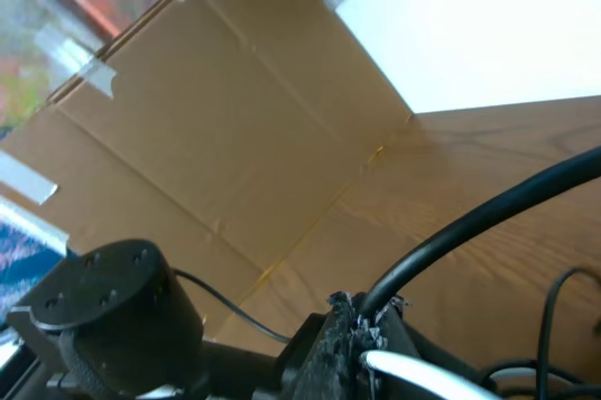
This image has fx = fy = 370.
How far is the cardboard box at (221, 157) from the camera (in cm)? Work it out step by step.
Real span: about 59.4 cm
Edges: (111, 45), (299, 237)
Span in pixels = sqrt((299 - 111)^2 + (237 - 45)^2) = 269 px
Distance = focal length * real span / span in pixels = 370 * 59.4 / 269 = 81.7 cm
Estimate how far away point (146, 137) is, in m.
0.787
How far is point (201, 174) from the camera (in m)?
0.846
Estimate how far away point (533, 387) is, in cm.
34.5
